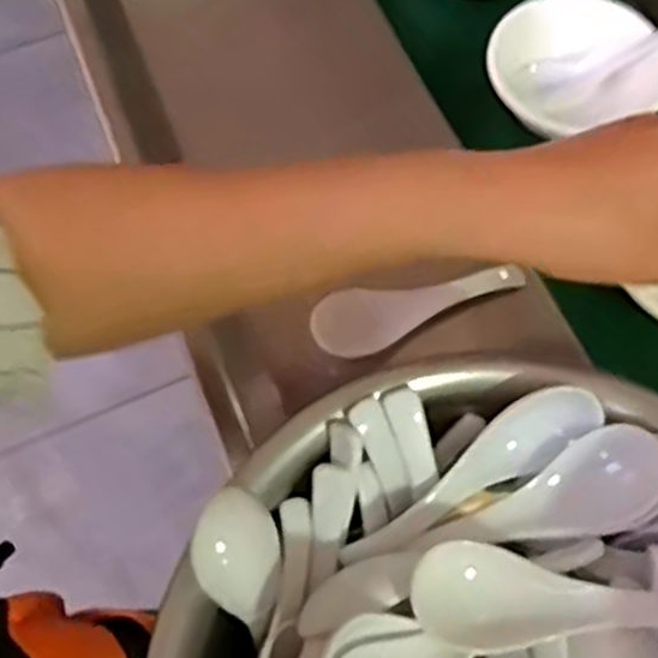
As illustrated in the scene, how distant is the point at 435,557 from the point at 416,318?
16.1cm

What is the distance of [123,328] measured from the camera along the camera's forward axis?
0.352 metres

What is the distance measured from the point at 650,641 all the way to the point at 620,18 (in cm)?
40.0

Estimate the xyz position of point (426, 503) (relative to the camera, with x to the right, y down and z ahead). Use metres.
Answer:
(0.039, 0.067, 0.355)

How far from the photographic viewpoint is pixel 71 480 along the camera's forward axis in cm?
146.2

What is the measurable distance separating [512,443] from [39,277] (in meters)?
0.196

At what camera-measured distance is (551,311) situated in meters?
0.474

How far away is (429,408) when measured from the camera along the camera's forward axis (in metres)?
0.378

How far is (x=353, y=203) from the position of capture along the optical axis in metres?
0.312

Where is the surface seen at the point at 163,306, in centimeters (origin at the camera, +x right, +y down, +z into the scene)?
(-6.4, -1.0, 34.3)

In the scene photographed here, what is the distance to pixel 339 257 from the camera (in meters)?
0.323

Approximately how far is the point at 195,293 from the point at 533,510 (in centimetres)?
15.9

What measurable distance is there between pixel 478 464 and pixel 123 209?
17.3 centimetres

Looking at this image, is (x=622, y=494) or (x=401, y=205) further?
(x=622, y=494)

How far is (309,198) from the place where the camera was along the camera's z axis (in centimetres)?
31.5

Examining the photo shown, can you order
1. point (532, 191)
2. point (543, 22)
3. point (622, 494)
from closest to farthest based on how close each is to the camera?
point (532, 191), point (622, 494), point (543, 22)

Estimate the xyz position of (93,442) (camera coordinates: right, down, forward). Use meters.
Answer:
(-0.376, 0.174, 1.460)

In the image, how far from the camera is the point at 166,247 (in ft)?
1.057

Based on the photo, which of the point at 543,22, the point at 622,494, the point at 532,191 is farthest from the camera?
the point at 543,22

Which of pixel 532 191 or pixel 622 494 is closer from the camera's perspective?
pixel 532 191

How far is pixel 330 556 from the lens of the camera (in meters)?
0.355

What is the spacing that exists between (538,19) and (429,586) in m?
0.388
